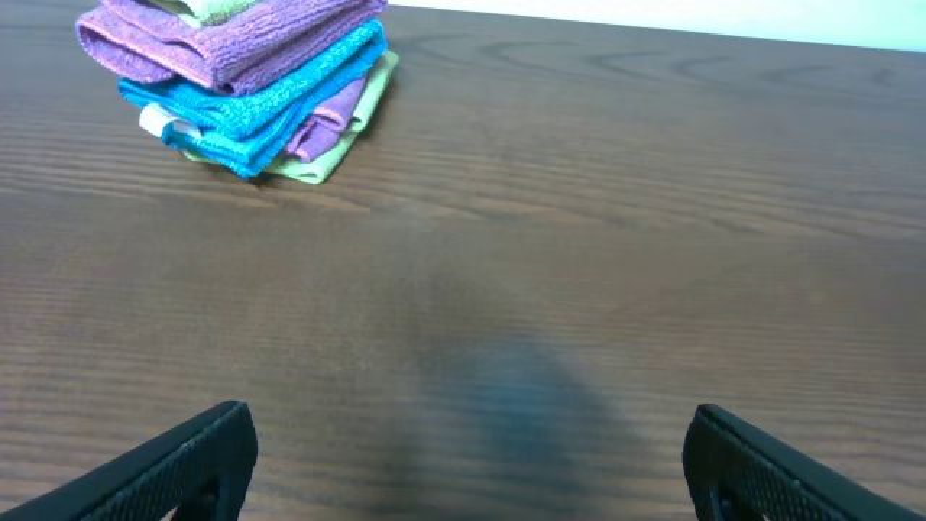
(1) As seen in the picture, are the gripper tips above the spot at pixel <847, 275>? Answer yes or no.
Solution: no
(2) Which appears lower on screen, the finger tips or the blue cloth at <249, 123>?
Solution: the finger tips
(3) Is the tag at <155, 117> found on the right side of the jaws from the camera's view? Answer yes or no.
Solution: no
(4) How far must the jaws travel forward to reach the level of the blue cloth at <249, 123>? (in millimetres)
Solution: 207 millimetres
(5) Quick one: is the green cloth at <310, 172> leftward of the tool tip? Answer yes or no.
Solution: yes
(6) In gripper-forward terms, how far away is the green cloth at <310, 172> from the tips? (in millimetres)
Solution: 242 millimetres
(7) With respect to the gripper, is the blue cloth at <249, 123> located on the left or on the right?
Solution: left
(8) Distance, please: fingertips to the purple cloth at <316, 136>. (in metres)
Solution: 0.270 metres
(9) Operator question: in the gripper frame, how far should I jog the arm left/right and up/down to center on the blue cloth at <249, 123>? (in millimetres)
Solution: 125 millimetres to the left; 25 millimetres up
